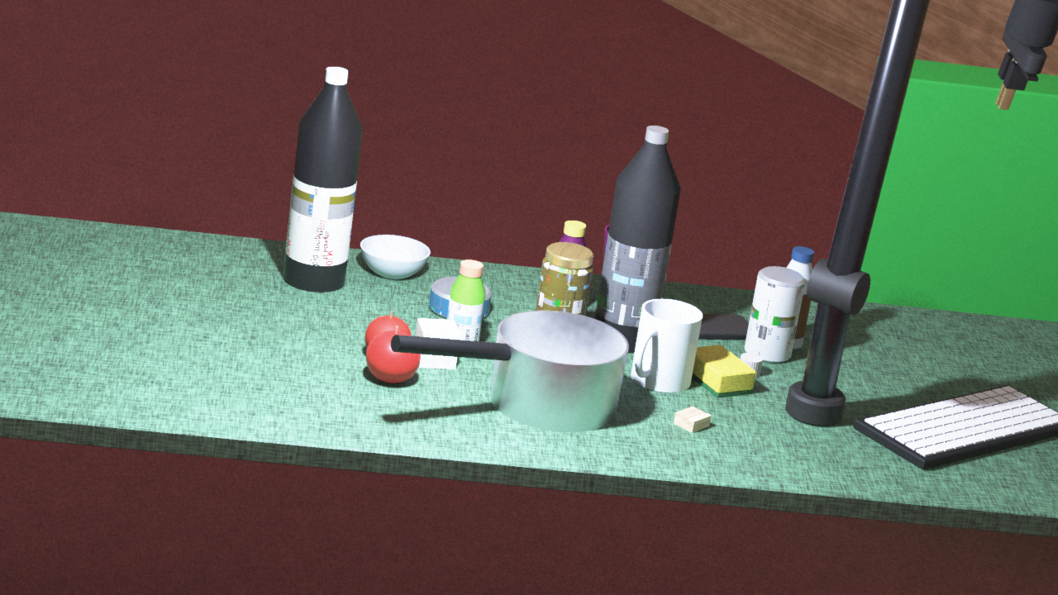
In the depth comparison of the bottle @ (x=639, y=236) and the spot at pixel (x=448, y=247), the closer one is the bottle @ (x=639, y=236).
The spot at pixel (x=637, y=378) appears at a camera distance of 10.9 ft.
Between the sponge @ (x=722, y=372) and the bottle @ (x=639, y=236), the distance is 0.7 ft.
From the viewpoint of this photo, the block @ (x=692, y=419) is 10.5 ft away.
